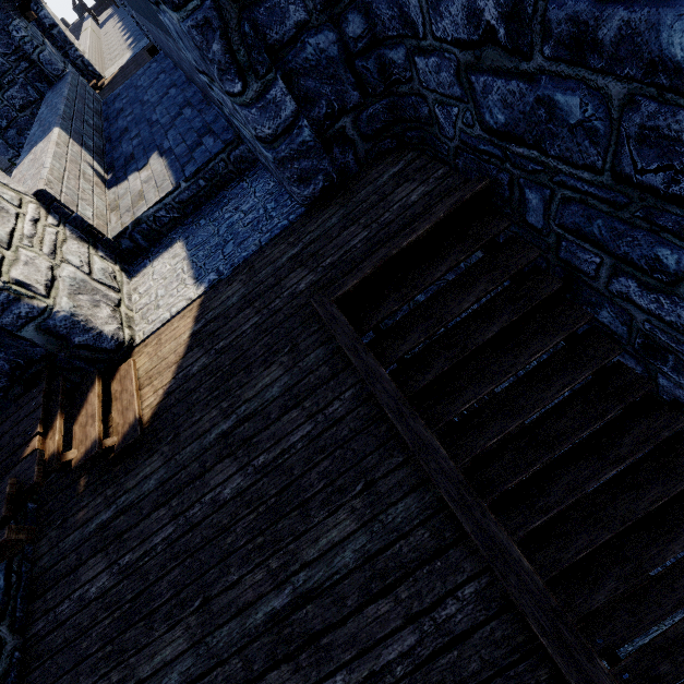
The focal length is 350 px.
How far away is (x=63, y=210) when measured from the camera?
196 inches

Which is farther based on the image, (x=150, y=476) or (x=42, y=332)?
(x=42, y=332)

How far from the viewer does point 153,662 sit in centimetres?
250

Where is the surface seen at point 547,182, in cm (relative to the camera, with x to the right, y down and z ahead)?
(169, -132, 291)

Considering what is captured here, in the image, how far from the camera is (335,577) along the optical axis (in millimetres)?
2279

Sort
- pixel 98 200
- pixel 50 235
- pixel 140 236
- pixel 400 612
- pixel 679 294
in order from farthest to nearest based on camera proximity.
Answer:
pixel 98 200 > pixel 140 236 > pixel 50 235 > pixel 679 294 > pixel 400 612

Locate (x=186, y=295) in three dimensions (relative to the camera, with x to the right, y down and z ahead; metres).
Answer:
(-2.11, -0.63, 4.70)

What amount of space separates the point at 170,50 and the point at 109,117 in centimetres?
408

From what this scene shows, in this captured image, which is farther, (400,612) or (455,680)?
(400,612)

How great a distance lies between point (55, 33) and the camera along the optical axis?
49.9 feet

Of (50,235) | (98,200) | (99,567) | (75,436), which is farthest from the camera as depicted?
(98,200)

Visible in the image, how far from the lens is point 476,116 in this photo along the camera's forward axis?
3122mm

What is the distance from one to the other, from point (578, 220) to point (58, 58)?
632 inches

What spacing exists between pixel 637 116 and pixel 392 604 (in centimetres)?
316

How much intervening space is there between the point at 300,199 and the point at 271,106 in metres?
1.00

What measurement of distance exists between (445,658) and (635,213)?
2.99 meters

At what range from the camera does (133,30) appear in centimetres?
2253

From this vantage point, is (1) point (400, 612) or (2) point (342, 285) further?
(2) point (342, 285)

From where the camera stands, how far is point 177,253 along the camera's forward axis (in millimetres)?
5340

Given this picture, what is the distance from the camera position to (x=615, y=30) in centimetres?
181

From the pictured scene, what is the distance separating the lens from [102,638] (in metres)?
2.76

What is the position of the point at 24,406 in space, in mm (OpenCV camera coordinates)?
(-3490, 708, 3800)

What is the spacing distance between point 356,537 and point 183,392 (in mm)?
2420
